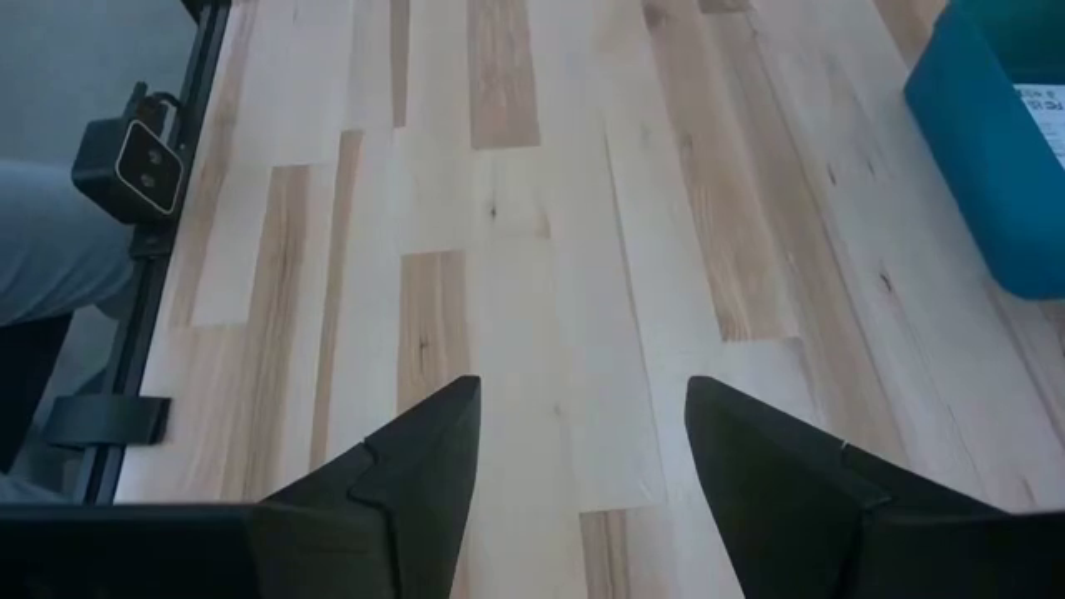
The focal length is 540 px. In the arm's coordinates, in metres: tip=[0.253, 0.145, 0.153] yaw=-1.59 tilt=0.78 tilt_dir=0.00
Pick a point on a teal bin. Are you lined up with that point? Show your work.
Teal bin: pixel (1022, 39)
Where the gripper would land, going straight down: (564, 485)
Error right in the image ≈ 0.303 m
Error up in the image ≈ 0.273 m
Image right, in the arm's axes = (cos(yaw), sin(yaw)) = (cos(-1.59), sin(-1.59)) = (-0.019, -1.000)
Image up, in the arm's axes = (-sin(yaw), cos(yaw)) = (1.000, -0.019)
Move = error right * image right + error up * image up = 0.303 * (-0.019, -1.000) + 0.273 * (1.000, -0.019) = (0.267, -0.308) m
Goal = tip + move = (0.253, 0.145) + (0.267, -0.308) = (0.520, -0.163) m
Length of the move = sqrt(0.267^2 + (-0.308)^2) = 0.408 m
Lined up (within 0.02 m)? 0.408 >= 0.02, so no
